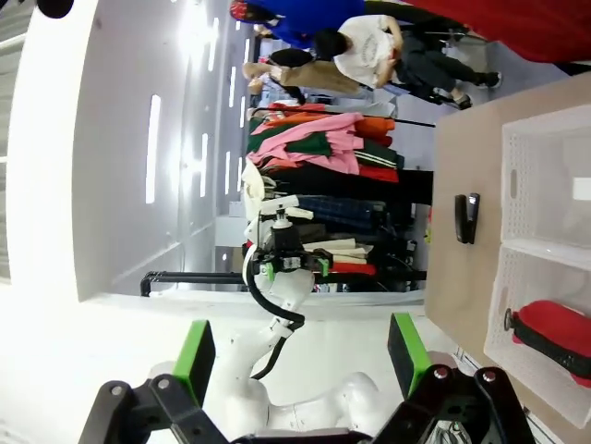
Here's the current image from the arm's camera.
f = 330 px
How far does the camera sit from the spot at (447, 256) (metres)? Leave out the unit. 0.85
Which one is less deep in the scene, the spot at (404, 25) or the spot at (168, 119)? spot at (404, 25)
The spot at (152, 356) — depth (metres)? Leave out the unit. 1.55
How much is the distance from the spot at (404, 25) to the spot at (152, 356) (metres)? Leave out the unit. 2.56
